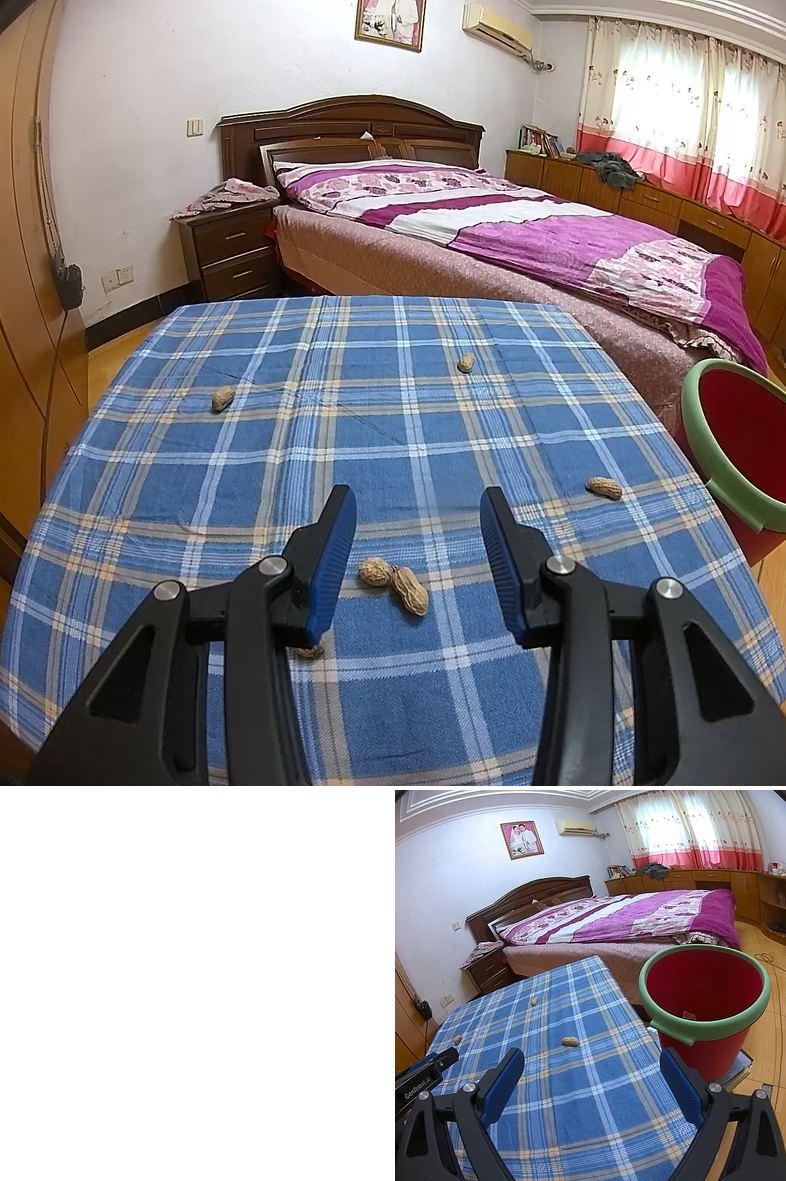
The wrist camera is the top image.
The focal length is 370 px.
viewer distance to pixel (644, 639)	2.1 inches
the nightstand at pixel (229, 253) z-depth	59.4 inches
the bed at pixel (518, 243) z distance from camera	35.5 inches
